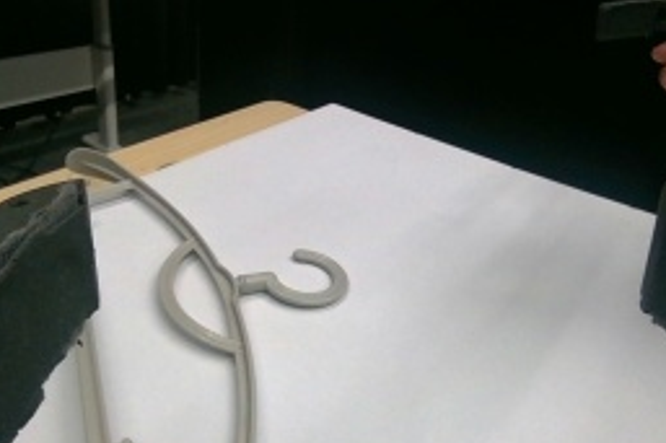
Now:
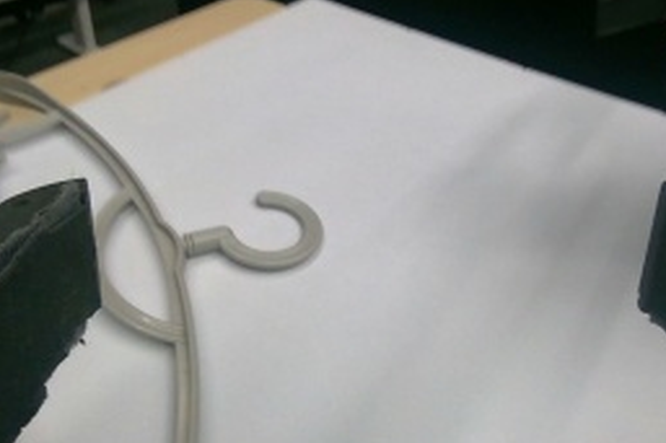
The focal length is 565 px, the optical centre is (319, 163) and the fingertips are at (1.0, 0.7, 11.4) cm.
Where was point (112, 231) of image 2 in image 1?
[178, 272]
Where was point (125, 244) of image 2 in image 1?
[190, 282]
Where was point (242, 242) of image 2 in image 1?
[284, 284]
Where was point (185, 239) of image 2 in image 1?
[238, 279]
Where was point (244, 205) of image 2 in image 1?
[284, 259]
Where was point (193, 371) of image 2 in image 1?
[250, 375]
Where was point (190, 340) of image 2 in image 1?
[247, 352]
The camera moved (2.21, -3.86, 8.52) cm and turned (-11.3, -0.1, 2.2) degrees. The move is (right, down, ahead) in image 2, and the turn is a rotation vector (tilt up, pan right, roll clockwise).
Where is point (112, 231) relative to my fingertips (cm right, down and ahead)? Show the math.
In image 1: (178, 272)
Lens distortion: small
Corrected for the turn = (178, 272) rotated by (11.3, 0.1, -2.2) degrees = (184, 164)
Shift in x = 184 - 112 = 72 px
Pixels from centre = 184 - 319 = -135 px
Depth = (focal length · move right - pixels from centre · move ahead) / shift = (565 · 2.21 - (-135) · 8.52) / 72 = (1248.65 - (-1150.2)) / 72 = 2398.85 / 72 = 33.3 cm
Right of the camera = (x - centre x) · depth / focal length = (112 - 319) · 33.3 / 565 = -12.2 cm
Down from the camera = (y - centre y) · depth / focal length = (231 - 163) · 33.3 / 565 = 4.0 cm
From the fingertips = (right, down, depth) - fingertips = (-12.2, 4.0, 33.3) - (1.0, 0.7, 11.4) = (-13.2, 3.3, 21.9) cm
Between the fingers? no
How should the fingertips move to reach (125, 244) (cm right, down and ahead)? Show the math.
In image 1: (190, 282)
Lens distortion: small
Corrected for the turn = (190, 282) rotated by (11.3, 0.1, -2.2) degrees = (196, 174)
Shift in x = 196 - 125 = 71 px
Pixels from centre = 196 - 319 = -123 px
Depth = (focal length · move right - pixels from centre · move ahead) / shift = (565 · 2.21 - (-123) · 8.52) / 71 = (1248.65 - (-1047.96)) / 71 = 2296.61 / 71 = 32.3 cm
Right of the camera = (x - centre x) · depth / focal length = (125 - 319) · 32.3 / 565 = -11.1 cm
Down from the camera = (y - centre y) · depth / focal length = (244 - 163) · 32.3 / 565 = 4.6 cm
From the fingertips = (right, down, depth) - fingertips = (-11.1, 4.6, 32.3) - (1.0, 0.7, 11.4) = (-12.1, 3.9, 20.9) cm
Between the fingers? no
